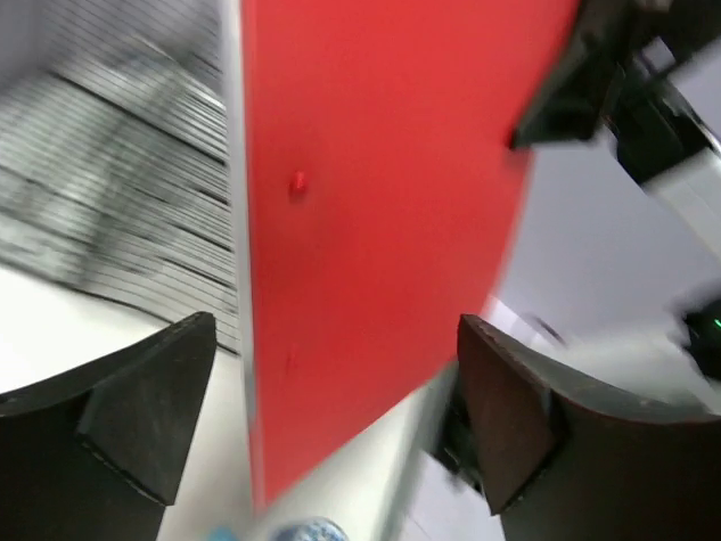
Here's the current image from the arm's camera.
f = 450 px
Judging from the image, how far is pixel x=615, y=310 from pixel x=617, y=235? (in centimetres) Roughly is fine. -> 17 cm.
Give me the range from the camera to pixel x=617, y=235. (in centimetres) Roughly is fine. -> 76 cm.
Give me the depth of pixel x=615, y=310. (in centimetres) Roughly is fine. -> 86 cm.
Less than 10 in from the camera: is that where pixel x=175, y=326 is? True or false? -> True.
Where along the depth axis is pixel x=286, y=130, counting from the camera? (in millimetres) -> 153 mm.
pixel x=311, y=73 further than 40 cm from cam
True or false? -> False.
